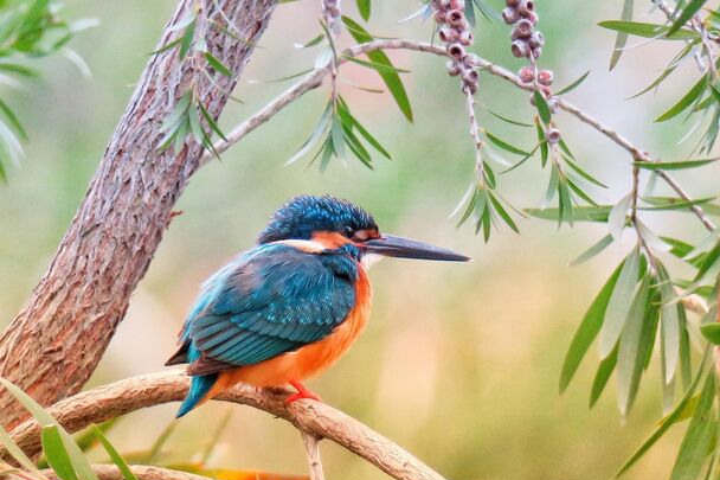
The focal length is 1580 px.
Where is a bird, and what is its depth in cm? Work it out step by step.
Pixel: (289, 300)
Endpoints: (178, 411), (377, 226)
Size in the image = sqrt((377 - 178)**2 + (411 - 226)**2) = 272 px
True size ~ 10.6 cm
Distance = focal length * true size / size in the image = 1580 * 10.6 / 272 = 61.6 cm
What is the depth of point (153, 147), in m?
0.56
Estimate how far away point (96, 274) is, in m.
0.57
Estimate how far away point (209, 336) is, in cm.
58.3
